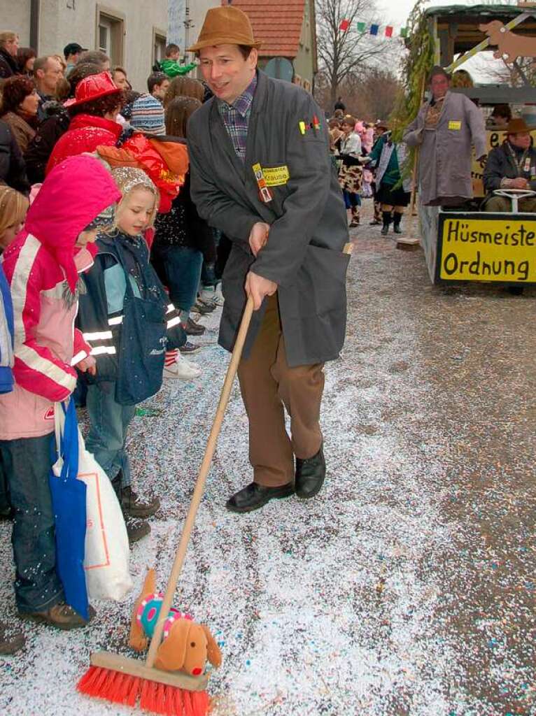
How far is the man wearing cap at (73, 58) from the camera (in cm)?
759.8
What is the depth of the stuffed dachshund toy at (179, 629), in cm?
202.1
